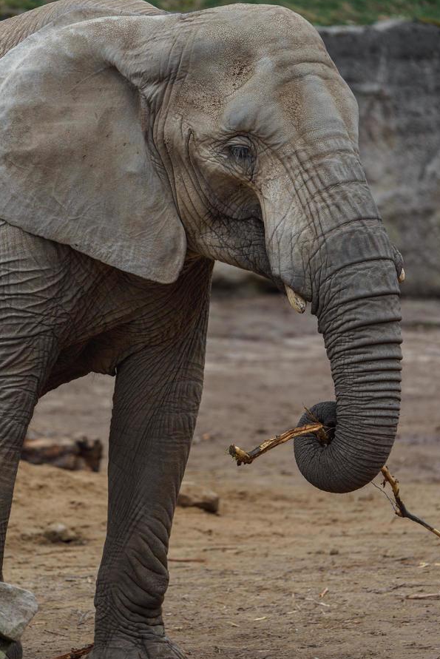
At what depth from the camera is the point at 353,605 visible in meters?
11.8

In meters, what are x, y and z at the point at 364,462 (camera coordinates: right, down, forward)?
(0.45, 0.42, 7.81)

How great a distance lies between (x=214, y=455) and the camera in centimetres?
1992

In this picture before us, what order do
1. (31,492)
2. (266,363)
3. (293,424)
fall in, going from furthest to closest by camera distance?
(266,363), (293,424), (31,492)

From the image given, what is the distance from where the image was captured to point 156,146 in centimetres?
890

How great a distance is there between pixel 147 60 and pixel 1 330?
109cm

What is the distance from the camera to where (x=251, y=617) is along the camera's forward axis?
38.5 feet

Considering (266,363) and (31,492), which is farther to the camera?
(266,363)

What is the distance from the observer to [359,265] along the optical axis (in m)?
7.83

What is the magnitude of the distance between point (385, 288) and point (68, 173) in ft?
5.39

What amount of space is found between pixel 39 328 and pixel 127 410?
131cm

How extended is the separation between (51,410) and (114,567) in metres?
11.9

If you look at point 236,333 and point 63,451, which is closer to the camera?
point 63,451

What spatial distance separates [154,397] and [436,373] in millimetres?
15234

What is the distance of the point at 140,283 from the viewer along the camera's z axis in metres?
9.41

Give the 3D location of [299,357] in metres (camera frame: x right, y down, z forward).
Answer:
(0.83, 0.30, 26.28)

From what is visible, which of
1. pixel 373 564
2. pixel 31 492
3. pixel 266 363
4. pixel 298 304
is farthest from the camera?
pixel 266 363

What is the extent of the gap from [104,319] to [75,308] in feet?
1.10

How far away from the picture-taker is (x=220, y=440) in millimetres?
20844

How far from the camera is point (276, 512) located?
16563 mm

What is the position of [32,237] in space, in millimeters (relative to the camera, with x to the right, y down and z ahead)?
(-672, -331, 8937)

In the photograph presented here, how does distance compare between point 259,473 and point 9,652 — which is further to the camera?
point 259,473

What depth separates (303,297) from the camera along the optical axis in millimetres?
8055
